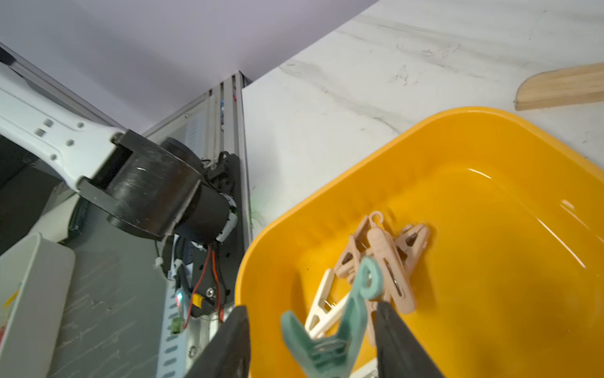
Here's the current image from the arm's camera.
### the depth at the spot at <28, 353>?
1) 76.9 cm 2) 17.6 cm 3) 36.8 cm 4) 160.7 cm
3)

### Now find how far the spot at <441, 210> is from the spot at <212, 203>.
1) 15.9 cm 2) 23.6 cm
2)

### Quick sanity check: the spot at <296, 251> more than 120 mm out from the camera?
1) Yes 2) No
1)

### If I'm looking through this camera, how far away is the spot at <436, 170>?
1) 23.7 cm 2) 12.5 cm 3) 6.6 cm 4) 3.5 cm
1)

